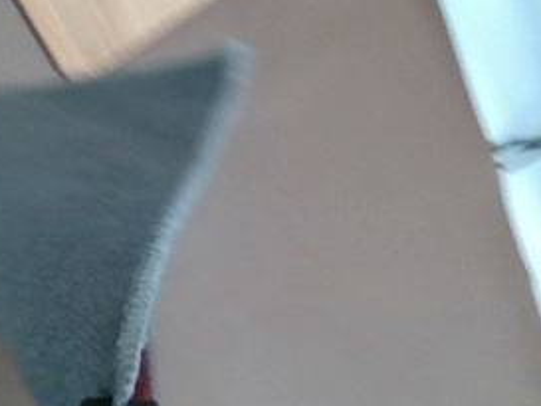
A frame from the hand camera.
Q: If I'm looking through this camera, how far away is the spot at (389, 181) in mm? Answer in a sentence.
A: The spot at (389, 181) has a depth from the camera of 808 mm.
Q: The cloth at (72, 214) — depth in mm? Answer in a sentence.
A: The cloth at (72, 214) has a depth from the camera of 196 mm.
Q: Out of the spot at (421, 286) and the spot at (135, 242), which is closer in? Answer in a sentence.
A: Checking the spot at (421, 286) against the spot at (135, 242), the one with less depth is the spot at (135, 242).
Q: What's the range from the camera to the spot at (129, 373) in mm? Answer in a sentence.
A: Judging by eye, the spot at (129, 373) is 162 mm from the camera.
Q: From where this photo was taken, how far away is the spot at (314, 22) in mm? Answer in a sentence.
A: The distance from the camera to the spot at (314, 22) is 692 mm.
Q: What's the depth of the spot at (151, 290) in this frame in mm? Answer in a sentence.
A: The spot at (151, 290) has a depth from the camera of 177 mm.
